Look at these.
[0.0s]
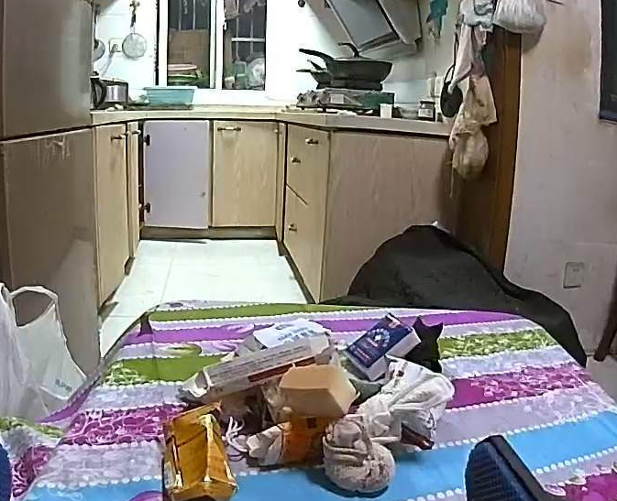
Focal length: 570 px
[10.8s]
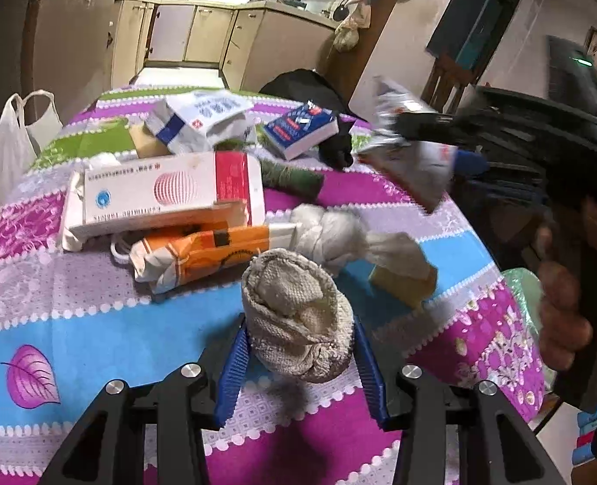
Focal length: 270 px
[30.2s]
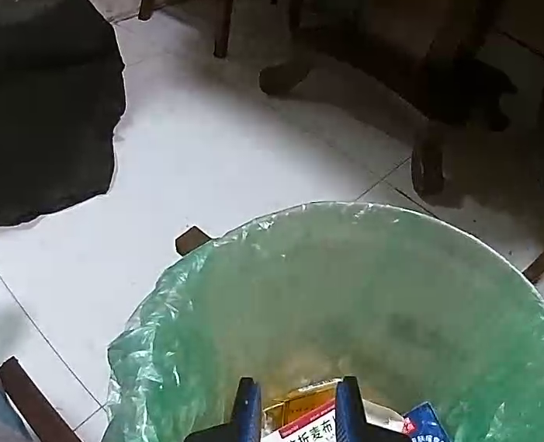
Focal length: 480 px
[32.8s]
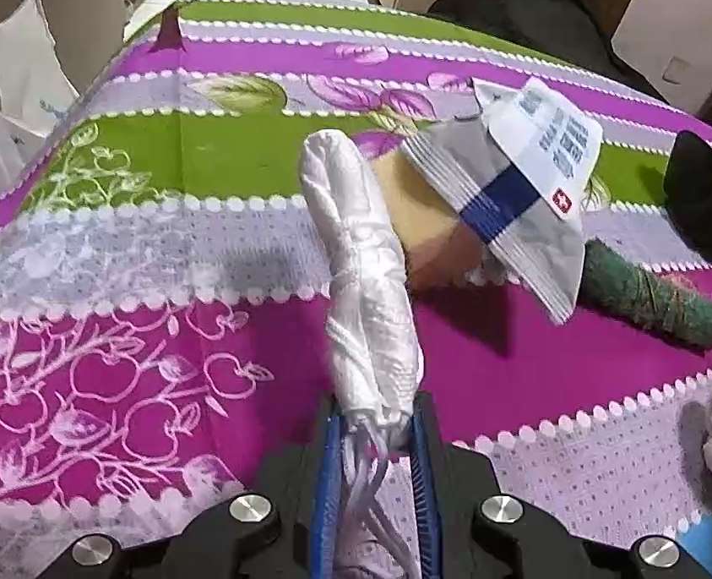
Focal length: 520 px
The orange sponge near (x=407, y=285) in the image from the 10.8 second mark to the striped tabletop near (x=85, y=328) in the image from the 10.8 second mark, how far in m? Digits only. 0.22
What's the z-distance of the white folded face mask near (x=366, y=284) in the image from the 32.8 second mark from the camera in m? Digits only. 0.12
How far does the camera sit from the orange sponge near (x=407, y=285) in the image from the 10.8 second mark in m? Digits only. 0.19
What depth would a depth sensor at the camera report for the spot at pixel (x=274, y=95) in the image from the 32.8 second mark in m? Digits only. 0.26
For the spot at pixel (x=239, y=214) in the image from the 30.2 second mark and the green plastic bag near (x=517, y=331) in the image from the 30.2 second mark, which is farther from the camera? spot at pixel (x=239, y=214) in the image from the 30.2 second mark
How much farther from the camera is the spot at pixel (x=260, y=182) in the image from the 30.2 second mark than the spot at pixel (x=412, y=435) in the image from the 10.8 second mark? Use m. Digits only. 1.00
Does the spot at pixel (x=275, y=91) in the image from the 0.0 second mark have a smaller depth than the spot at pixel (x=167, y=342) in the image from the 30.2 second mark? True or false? false
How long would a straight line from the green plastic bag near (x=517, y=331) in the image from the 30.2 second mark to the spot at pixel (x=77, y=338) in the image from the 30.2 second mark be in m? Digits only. 0.68
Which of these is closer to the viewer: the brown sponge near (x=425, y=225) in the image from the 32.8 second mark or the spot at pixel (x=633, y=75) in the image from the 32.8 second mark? brown sponge near (x=425, y=225) in the image from the 32.8 second mark
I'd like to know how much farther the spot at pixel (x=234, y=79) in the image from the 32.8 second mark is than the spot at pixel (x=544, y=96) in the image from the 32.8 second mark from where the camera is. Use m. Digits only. 0.06
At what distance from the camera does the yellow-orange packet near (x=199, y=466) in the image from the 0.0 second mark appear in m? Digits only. 0.41
